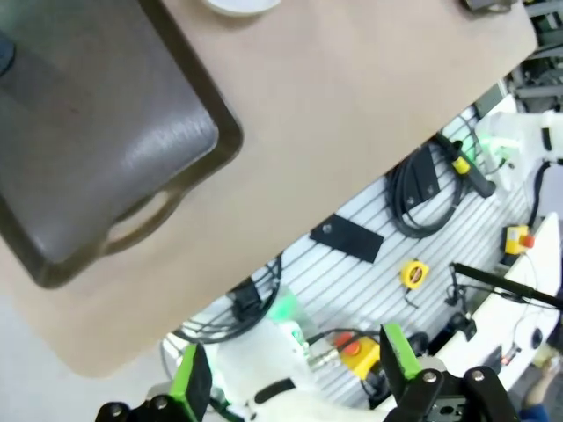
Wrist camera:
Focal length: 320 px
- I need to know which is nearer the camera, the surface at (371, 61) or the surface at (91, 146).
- The surface at (91, 146).
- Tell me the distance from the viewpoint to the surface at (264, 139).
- 360 millimeters.
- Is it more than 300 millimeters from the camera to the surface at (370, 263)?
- Yes.
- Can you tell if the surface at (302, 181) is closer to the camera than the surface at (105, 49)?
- No.
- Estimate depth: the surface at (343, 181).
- 400 millimeters.
